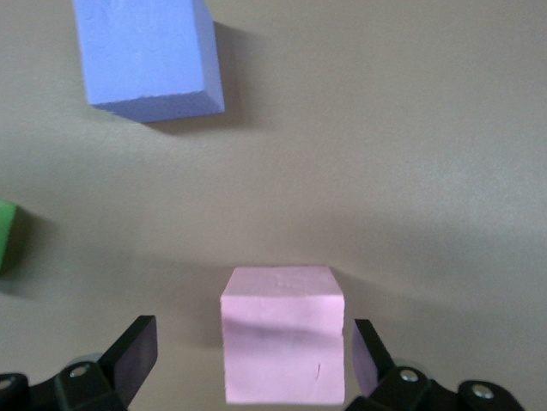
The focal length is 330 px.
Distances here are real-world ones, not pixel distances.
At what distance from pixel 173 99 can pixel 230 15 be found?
0.270 ft

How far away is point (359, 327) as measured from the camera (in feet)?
0.46

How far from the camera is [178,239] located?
22.7cm

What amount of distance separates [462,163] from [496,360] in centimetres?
13.8

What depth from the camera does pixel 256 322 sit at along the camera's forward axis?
166 millimetres

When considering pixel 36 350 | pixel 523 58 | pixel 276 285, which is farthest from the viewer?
pixel 36 350

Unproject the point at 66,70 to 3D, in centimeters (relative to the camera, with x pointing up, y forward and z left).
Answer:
(8.9, 22.0, 13.7)

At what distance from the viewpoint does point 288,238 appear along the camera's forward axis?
224 millimetres

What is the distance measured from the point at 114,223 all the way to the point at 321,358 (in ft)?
0.52

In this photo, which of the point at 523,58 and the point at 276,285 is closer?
the point at 276,285

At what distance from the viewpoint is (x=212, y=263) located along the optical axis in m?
0.23

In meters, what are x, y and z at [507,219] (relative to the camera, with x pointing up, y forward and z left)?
(-0.009, 0.218, -0.155)

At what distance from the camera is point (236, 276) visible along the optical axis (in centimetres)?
20.3

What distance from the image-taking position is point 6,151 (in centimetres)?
22.5

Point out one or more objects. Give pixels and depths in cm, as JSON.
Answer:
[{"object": "pink block", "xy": [283, 333], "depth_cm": 16.6}]

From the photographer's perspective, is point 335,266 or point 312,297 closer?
point 312,297

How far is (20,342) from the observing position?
0.23 metres

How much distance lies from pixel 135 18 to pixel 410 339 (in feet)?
0.83
